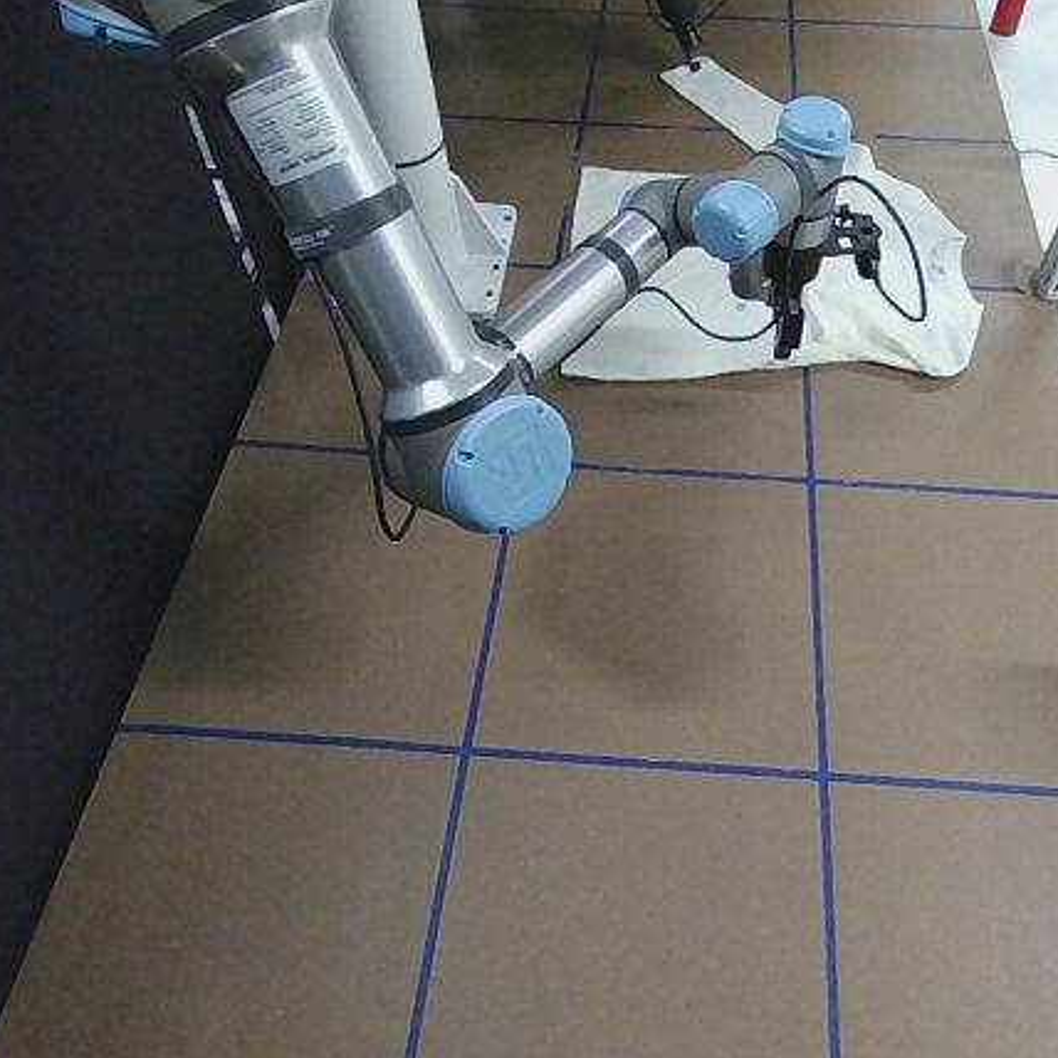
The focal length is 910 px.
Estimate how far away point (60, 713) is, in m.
1.008
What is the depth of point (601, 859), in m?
0.954
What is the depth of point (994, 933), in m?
0.913
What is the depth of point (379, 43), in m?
1.131
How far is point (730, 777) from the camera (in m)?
1.003
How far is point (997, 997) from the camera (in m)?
0.883
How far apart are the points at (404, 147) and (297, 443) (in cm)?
43.4
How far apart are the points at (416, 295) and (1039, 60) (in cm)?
190.1
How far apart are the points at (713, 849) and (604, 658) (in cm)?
24.7
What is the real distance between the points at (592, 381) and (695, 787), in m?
0.609
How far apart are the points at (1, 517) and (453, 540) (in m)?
0.482
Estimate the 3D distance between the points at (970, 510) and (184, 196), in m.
1.104
